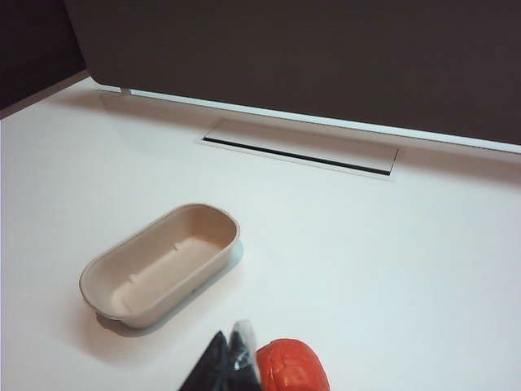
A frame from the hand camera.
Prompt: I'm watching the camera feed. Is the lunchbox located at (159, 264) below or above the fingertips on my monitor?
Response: Above

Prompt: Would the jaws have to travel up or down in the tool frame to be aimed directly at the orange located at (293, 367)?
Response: Down

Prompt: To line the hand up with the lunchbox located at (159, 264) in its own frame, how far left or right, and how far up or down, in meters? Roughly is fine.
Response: Left 0.14m, down 0.25m

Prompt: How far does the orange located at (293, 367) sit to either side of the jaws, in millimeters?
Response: Right 29mm

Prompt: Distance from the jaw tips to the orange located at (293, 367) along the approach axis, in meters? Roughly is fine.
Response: 0.12m

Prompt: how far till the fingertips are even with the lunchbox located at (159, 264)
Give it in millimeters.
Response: 303mm

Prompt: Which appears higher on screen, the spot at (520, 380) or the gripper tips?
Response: The gripper tips

